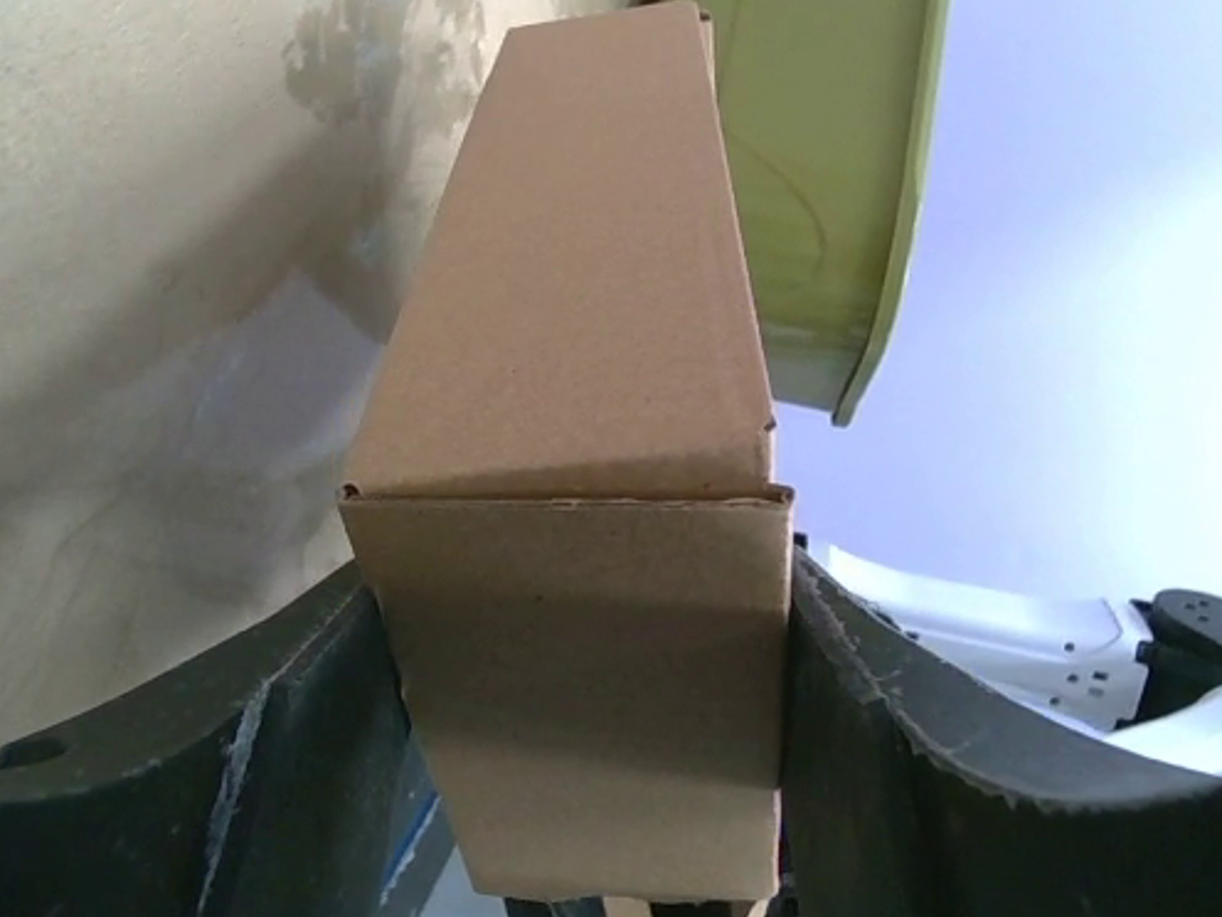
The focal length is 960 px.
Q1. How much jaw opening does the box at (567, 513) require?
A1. 4.8 cm

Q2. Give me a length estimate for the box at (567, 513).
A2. 15.6 cm

